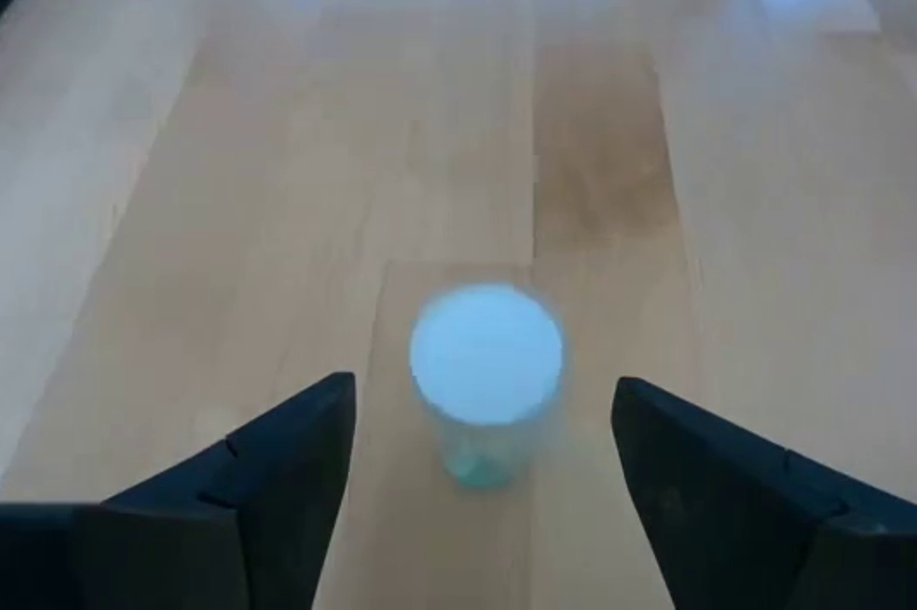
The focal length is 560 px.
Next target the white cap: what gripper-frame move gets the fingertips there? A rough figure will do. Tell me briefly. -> Approximately 1 mm left, 14 mm up and 9 mm back.
